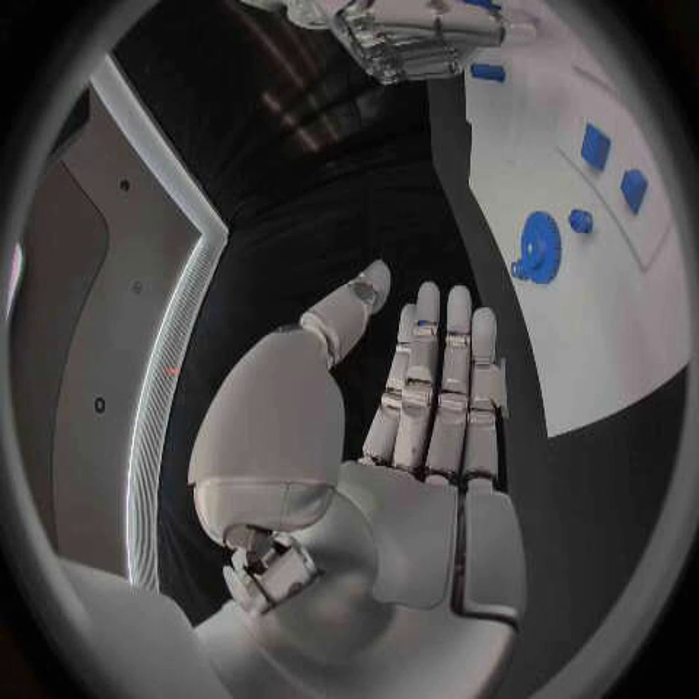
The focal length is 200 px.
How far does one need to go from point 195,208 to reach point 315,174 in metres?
1.034

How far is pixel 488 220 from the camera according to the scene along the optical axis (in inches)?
9.79

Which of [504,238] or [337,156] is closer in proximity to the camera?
[504,238]

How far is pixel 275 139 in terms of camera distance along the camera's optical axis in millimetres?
906

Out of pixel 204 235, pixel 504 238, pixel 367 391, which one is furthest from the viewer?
pixel 204 235

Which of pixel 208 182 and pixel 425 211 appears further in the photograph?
pixel 208 182

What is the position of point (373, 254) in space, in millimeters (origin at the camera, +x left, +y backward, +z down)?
(-96, -834, -344)

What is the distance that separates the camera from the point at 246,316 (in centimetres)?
102.6

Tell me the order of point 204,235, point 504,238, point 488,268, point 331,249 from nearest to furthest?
point 504,238 → point 488,268 → point 331,249 → point 204,235

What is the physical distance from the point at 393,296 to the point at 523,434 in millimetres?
591

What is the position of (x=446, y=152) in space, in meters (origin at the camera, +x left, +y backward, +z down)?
(-0.240, -0.371, -0.404)

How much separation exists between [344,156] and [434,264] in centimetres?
81.4

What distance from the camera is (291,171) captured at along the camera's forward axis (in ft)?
3.535

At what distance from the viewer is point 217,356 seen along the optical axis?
3.410 ft

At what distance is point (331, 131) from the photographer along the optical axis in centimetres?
87.6

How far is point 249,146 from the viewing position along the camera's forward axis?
0.927m

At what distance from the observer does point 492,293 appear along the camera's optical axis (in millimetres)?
291

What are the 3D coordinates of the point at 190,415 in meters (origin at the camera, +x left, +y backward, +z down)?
(1.061, -1.014, 0.340)

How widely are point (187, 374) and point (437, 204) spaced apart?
5.822 ft

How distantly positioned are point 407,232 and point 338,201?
0.474 m

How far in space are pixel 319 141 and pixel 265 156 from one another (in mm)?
382

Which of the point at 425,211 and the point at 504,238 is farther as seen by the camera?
the point at 425,211

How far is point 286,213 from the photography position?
1.185 metres
